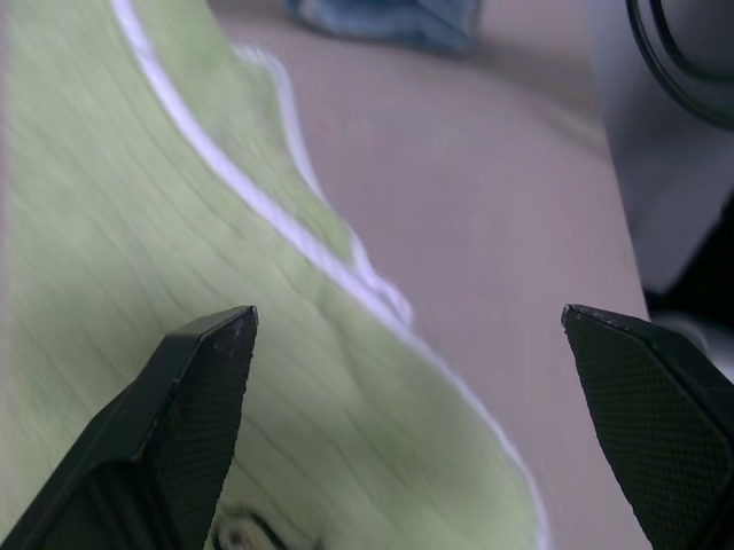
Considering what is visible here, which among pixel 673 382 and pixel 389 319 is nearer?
pixel 673 382

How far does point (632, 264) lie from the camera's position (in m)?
0.226

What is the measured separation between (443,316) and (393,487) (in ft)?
0.236

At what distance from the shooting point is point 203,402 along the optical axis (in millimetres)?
74

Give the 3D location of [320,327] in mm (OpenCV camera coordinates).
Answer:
(-18, 19, 173)

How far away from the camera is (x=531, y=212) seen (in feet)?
0.784

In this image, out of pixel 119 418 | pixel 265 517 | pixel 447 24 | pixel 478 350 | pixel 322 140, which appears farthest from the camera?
pixel 447 24

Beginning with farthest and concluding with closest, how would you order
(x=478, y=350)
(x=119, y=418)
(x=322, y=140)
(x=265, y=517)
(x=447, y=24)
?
(x=447, y=24), (x=322, y=140), (x=478, y=350), (x=265, y=517), (x=119, y=418)

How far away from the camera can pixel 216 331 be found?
8.1cm

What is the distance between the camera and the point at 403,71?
31.0cm

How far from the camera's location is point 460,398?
16.6 cm

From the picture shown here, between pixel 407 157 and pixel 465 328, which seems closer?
pixel 465 328

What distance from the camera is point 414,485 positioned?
5.69 inches

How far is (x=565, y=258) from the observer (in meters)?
0.222

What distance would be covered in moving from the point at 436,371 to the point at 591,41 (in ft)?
1.146

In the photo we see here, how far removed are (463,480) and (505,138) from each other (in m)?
0.207

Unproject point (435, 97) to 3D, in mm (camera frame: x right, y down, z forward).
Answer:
(44, -117, 294)

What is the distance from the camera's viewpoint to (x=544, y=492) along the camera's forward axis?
14.9cm

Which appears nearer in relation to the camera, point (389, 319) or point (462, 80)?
point (389, 319)

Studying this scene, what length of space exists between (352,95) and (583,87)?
17.5 centimetres

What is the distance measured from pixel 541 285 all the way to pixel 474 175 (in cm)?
7.7

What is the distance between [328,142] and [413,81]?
0.093 m

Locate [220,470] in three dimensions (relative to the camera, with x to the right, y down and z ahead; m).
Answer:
(-0.026, 0.035, 0.081)
